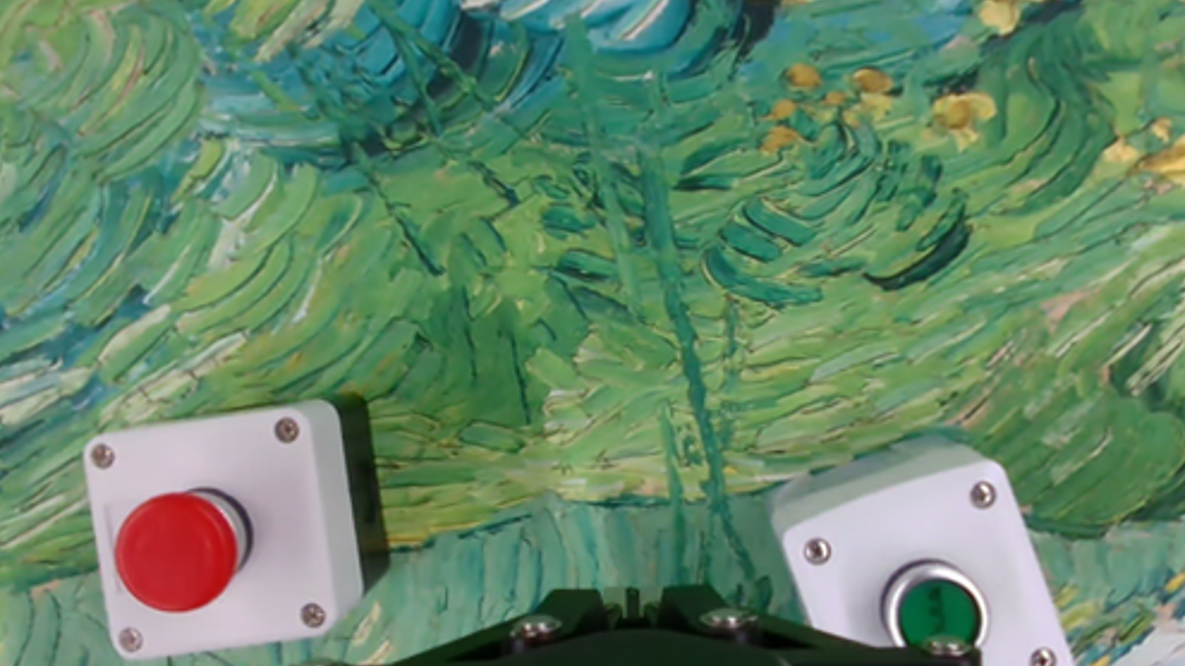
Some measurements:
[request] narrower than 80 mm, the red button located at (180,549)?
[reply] Yes
